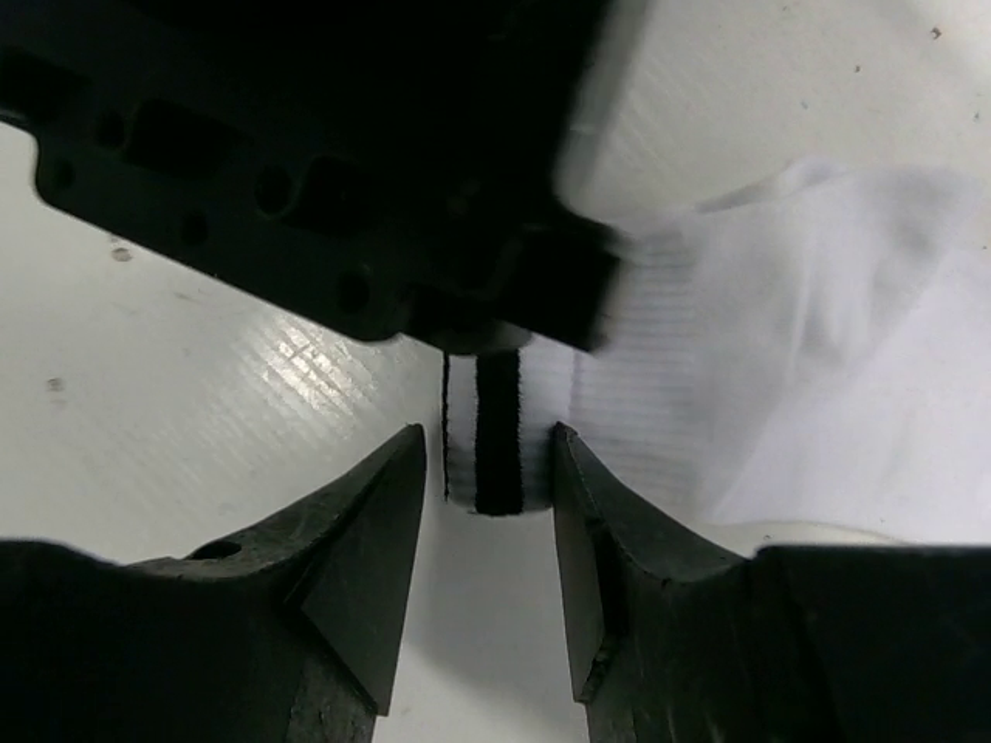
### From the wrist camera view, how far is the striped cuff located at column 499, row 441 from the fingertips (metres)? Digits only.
0.004

